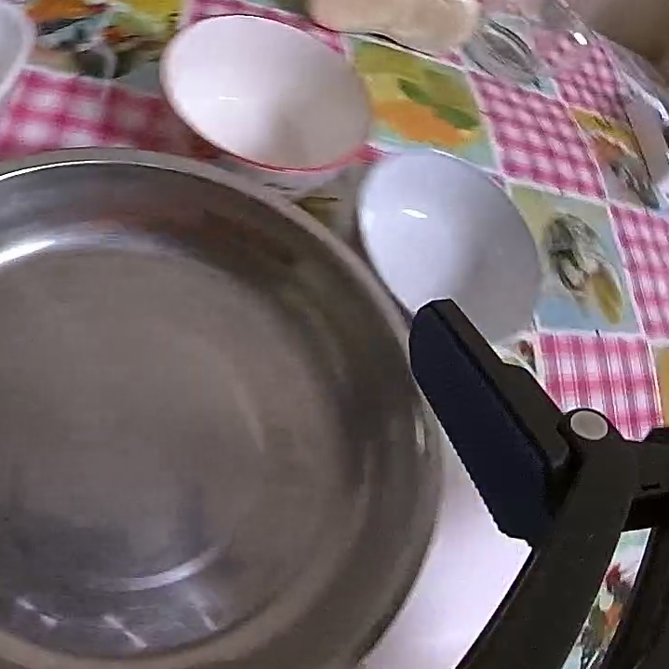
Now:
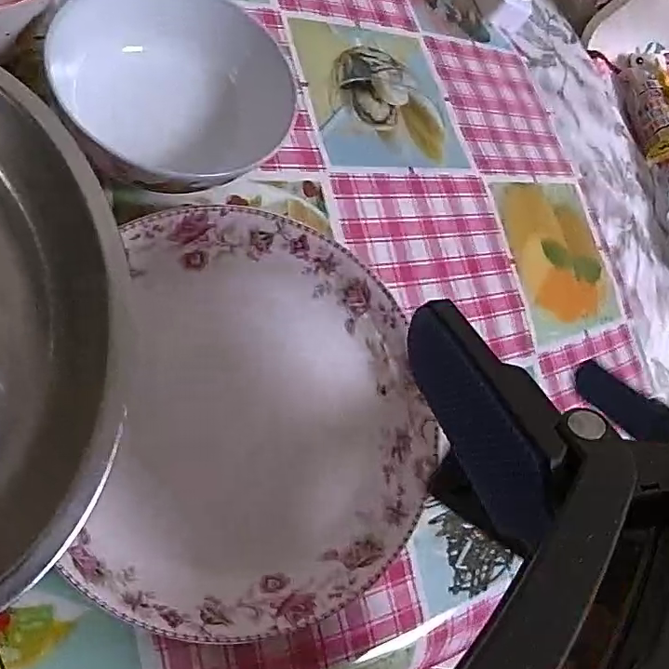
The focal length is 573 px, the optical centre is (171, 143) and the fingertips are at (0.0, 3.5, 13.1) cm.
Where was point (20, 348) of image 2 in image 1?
[328, 489]
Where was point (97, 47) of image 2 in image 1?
[387, 211]
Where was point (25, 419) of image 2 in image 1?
[330, 550]
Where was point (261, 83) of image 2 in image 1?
[517, 264]
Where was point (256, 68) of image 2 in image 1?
[514, 248]
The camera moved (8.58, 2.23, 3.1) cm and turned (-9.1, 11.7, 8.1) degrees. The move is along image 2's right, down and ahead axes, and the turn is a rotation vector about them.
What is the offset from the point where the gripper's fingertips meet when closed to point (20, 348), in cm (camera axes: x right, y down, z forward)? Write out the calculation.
Match in image 1: (328, 489)
Lens distortion: too large to triangulate
Estimated depth ≈ 18.2 cm
Right of the camera ≈ -5.1 cm
Down from the camera ≈ 7.0 cm
From the fingertips = (right, down, depth) − fingertips = (-5.1, 7.0, 18.2) − (0.0, 3.5, 13.1) = (-5.1, 3.5, 5.1) cm
Between the fingers? no
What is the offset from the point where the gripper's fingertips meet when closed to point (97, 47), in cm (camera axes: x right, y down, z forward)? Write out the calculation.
Match in image 1: (387, 211)
Lens distortion: too large to triangulate
Estimated depth ≈ 26.5 cm
Right of the camera = (x − centre x) × depth ÷ focal length = (97 − 171) × 26.5 ÷ 573 = -3.4 cm
Down from the camera = (y − centre y) × depth ÷ focal length = (47 − 143) × 26.5 ÷ 573 = -4.4 cm
From the fingertips = (right, down, depth) − fingertips = (-3.4, -4.4, 26.5) − (0.0, 3.5, 13.1) = (-3.4, -7.9, 13.4) cm
Between the fingers? no
